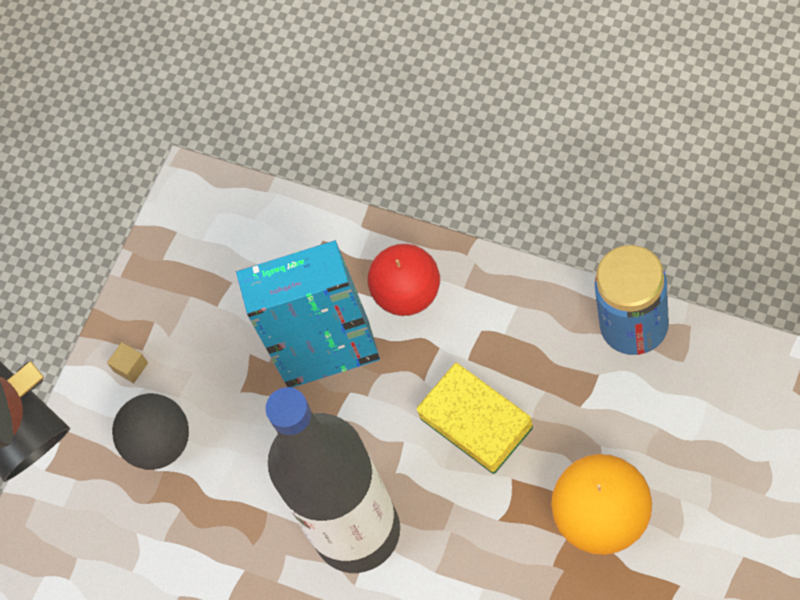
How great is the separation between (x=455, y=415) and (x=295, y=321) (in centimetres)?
16.6

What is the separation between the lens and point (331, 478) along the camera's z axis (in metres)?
1.422

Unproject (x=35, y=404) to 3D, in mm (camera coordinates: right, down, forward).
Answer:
(-296, 85, 1543)

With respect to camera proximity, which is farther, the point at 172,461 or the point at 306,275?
the point at 172,461

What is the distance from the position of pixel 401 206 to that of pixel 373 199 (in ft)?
0.133

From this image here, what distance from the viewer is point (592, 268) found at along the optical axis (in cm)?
247.5

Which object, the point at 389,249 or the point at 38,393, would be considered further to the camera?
the point at 38,393

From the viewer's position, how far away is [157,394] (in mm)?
1647

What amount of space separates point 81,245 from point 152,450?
3.367 feet

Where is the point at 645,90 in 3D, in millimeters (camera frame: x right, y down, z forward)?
(332, -284, 2570)

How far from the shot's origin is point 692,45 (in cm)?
258.7

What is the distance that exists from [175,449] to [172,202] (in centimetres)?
26.5

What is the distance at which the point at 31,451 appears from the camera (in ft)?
4.992

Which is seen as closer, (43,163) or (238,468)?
(238,468)

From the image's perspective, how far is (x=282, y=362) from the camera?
163.0 cm

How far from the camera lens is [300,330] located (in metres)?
1.584

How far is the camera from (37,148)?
267.4cm

